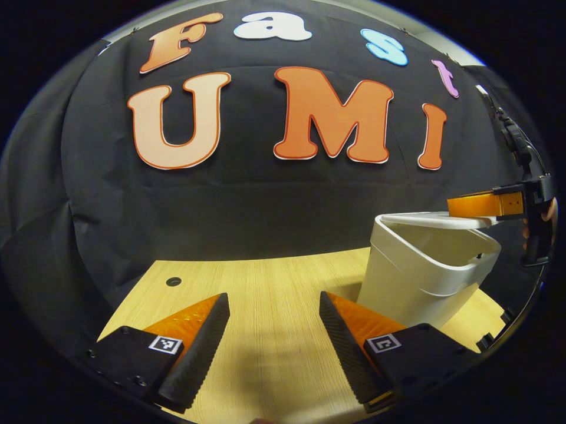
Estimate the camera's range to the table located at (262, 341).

Roughly 29.6 centimeters.

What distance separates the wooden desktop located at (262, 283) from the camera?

That's 50.1 centimeters.

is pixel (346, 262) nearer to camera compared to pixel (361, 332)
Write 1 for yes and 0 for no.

0

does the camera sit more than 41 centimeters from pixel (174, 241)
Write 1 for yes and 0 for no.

1

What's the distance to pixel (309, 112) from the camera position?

Estimated at 45.7 centimeters.

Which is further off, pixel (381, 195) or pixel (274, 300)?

The farther one is pixel (381, 195).

